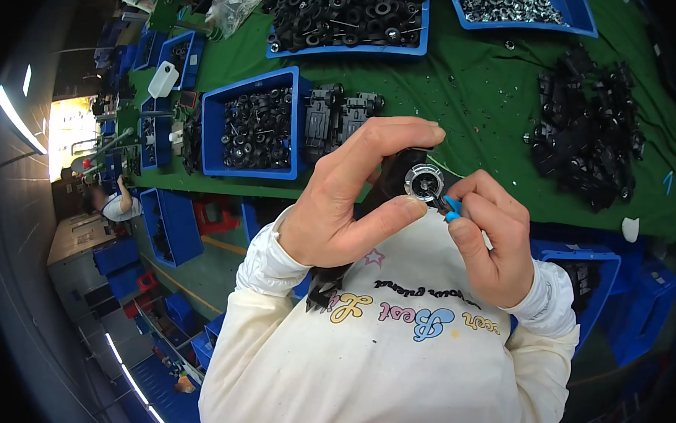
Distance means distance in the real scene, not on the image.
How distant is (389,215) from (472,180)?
0.087m

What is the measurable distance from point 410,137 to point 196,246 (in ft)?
6.684

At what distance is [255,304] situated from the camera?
0.948ft

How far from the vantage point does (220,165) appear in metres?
0.892

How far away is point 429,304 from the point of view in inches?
8.56

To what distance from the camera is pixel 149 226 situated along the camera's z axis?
71.78 inches

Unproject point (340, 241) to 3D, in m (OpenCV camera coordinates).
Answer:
(0.001, 0.021, 0.163)

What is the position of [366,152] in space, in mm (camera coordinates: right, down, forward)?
(16, -34, 132)

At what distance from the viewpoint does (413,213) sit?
14.4 centimetres

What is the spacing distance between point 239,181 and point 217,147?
0.199 meters

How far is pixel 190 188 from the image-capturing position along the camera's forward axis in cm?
114.9

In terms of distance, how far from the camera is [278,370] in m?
0.180

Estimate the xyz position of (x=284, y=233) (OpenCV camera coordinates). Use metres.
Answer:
(-0.047, 0.019, 0.205)

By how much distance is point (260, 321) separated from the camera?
274mm

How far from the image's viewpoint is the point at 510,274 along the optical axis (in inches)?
5.53
